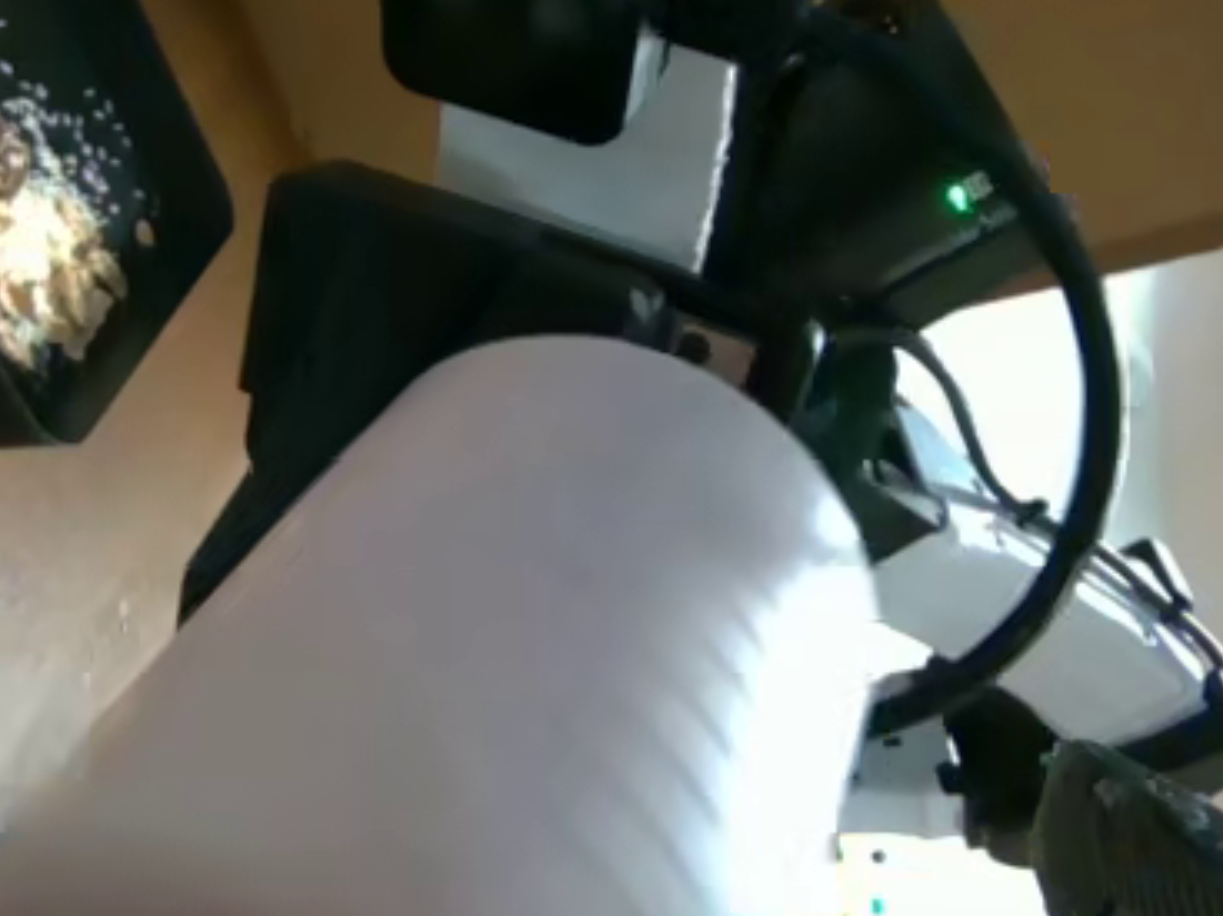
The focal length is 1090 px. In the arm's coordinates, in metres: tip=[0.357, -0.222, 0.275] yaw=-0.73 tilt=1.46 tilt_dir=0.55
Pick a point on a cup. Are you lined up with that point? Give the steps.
Cup: pixel (448, 691)
Where the gripper would land if lowered straight down: left of the image
Gap right in the image ≈ -0.016 m (as if seen from straight overhead; perspective puts the point's pixel right of the landing spot)
Gap up in the image ≈ 0.002 m
Image right, in the arm's axes = (cos(yaw), sin(yaw)) = (cos(-0.73), sin(-0.73)) = (0.745, -0.667)
Image up, in the arm's axes = (-sin(yaw), cos(yaw)) = (0.667, 0.745)
Move = gap right × image right + gap up × image up = -0.016 × (0.745, -0.667) + 0.002 × (0.667, 0.745) = (-0.011, 0.012) m
New position = tip + move = (0.357, -0.222) + (-0.011, 0.012) = (0.346, -0.210) m
Distance to move = √((-0.011)² + 0.012²) = 0.016 m
Lined up (within 0.02 m)? 0.016 < 0.02, so yes
